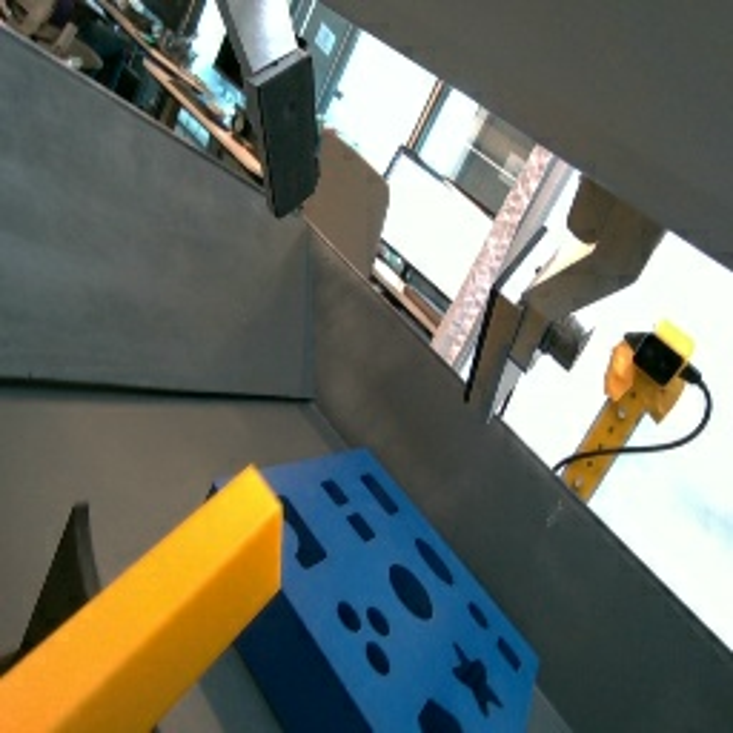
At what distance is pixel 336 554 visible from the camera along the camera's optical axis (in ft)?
1.08

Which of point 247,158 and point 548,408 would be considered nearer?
point 548,408

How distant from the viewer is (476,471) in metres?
0.54

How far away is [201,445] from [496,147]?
4189 millimetres

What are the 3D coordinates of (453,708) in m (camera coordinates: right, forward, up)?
(0.063, 0.292, -0.169)

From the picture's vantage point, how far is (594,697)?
46.0cm

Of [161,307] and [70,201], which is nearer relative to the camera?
[70,201]

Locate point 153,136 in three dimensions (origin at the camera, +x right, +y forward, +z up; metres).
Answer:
(-0.208, 0.450, 0.176)

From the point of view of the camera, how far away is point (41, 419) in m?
0.32

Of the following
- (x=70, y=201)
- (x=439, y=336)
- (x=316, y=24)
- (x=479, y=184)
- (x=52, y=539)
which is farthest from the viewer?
(x=316, y=24)

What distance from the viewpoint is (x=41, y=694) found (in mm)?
121

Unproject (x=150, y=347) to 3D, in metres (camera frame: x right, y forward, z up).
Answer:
(-0.193, 0.413, 0.013)

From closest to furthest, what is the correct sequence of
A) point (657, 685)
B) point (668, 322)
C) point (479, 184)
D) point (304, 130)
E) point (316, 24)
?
point (304, 130) → point (657, 685) → point (668, 322) → point (479, 184) → point (316, 24)

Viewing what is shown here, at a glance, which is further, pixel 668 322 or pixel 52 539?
pixel 668 322

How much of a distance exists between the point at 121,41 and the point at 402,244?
2.20 metres

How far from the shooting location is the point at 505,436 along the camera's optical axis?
54.2 cm

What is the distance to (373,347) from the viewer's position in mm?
619

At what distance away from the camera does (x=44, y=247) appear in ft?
1.13

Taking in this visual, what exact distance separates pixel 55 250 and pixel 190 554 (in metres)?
0.30

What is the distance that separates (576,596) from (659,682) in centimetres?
9.0

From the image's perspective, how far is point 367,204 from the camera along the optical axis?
5.849 ft

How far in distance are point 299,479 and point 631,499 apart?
1.407 feet

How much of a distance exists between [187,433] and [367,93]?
466.0 centimetres
